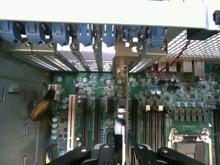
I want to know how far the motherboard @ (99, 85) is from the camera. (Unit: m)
Around 0.231 m.
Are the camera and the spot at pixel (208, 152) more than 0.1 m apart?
Yes
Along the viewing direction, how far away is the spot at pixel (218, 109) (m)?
Roughly 0.233 m.
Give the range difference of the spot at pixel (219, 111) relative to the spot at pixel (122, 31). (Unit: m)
Around 0.114 m, I think.
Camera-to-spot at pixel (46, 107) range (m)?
Approximately 0.159 m.
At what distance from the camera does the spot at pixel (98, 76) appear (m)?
Roughly 0.233 m from the viewpoint.
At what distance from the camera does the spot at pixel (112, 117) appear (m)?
It's about 0.227 m away.
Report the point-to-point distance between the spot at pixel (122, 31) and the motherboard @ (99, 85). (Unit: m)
I get 0.127 m.
